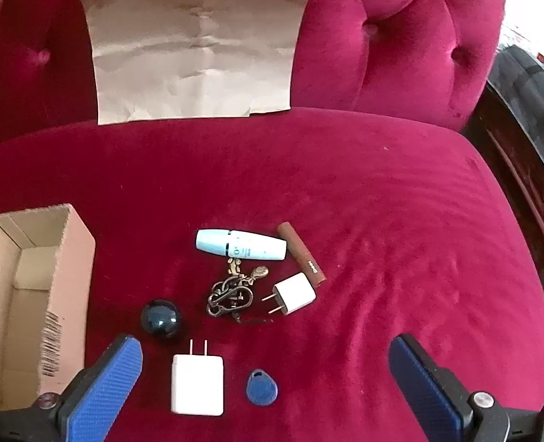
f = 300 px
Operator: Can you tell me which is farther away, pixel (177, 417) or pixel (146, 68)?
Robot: pixel (146, 68)
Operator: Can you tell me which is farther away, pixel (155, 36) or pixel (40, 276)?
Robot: pixel (155, 36)
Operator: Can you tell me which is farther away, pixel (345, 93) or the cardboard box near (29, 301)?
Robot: pixel (345, 93)
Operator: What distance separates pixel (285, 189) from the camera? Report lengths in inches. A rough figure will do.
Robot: around 14 in
